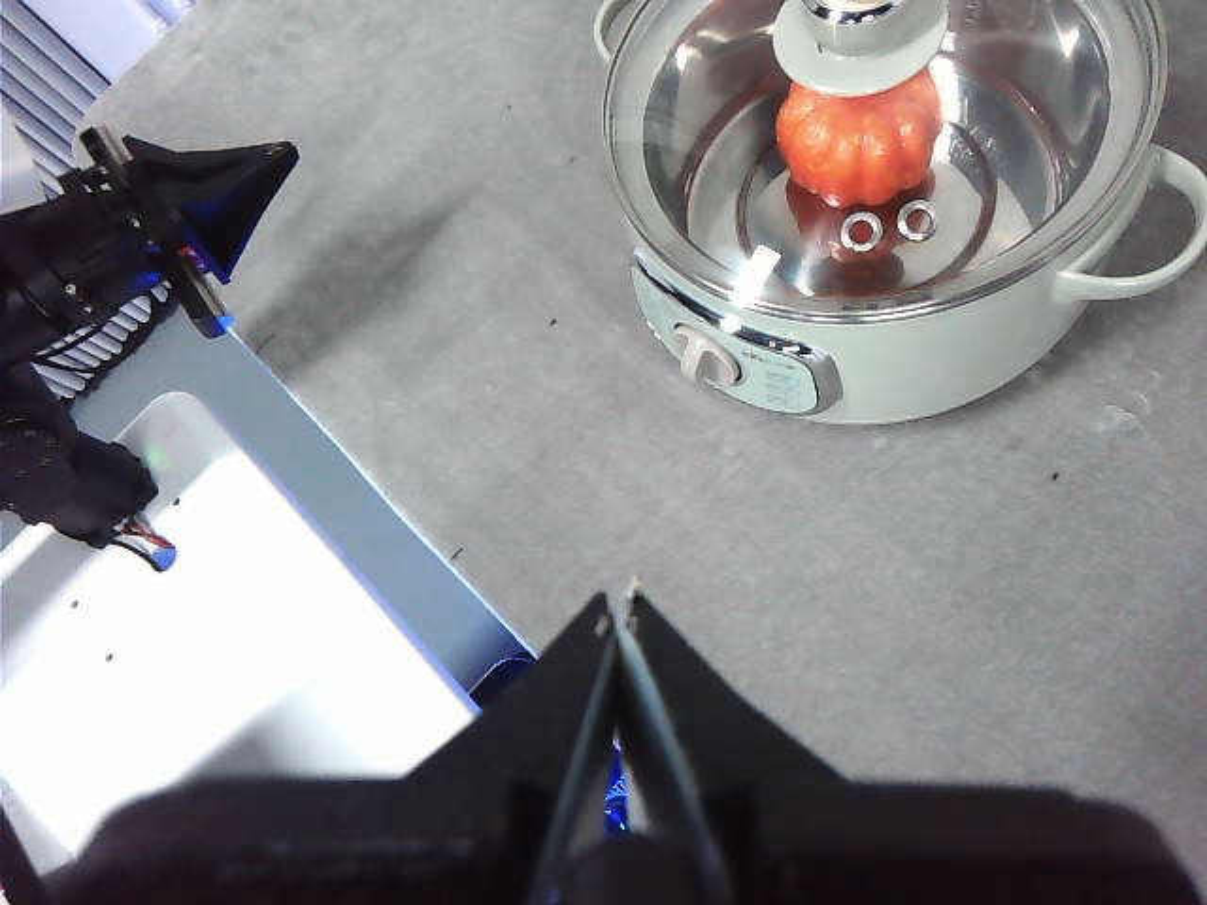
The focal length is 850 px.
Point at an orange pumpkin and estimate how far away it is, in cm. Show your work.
Position in the image: (853, 149)
Edges: (782, 149), (938, 133)
Size in pixels = √((938 - 782)² + (149 - 133)²) = 157 px
Actual size ≈ 7.1 cm
Depth = focal length × actual size / size in pixels = 850 × 7.1 / 157 = 38.4 cm
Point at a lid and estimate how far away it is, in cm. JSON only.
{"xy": [1049, 85], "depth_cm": 41.6}
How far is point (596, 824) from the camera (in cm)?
11.0
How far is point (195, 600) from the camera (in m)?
0.527
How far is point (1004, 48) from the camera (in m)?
0.428
